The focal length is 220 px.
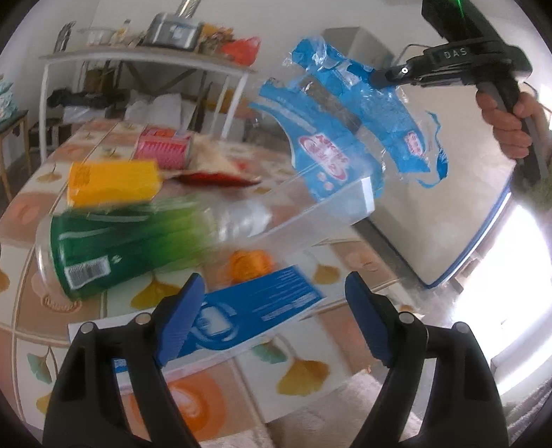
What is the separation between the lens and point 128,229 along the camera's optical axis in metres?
0.12

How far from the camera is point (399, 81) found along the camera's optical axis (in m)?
0.15

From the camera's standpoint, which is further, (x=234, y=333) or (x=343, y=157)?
(x=343, y=157)

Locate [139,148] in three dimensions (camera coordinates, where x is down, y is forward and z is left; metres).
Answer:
(-0.116, 0.274, 0.213)

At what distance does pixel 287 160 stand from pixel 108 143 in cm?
47.5

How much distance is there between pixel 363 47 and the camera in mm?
1417

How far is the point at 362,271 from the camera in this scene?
29.4cm

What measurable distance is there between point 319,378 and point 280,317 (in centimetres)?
7.0

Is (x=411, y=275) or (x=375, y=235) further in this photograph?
(x=375, y=235)

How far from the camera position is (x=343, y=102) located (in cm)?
18.2

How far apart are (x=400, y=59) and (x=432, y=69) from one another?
2.37m

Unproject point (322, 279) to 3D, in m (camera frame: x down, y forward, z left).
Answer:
(0.067, 0.252, -0.056)

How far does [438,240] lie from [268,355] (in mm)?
1538

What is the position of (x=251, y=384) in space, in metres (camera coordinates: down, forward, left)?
(0.118, 0.126, 0.018)

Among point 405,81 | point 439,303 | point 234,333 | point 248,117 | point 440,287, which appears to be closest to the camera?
point 234,333

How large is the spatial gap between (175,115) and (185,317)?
157.3cm

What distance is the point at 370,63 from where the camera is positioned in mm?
1552

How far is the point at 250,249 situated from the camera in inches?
8.58

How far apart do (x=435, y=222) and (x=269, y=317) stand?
1.56 meters

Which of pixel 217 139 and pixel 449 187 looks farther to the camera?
pixel 449 187

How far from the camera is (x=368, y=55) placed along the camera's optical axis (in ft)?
4.88

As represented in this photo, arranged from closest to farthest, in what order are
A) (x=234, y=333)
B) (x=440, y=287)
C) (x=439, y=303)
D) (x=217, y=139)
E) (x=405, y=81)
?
(x=234, y=333)
(x=405, y=81)
(x=217, y=139)
(x=439, y=303)
(x=440, y=287)

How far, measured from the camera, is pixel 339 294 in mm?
239
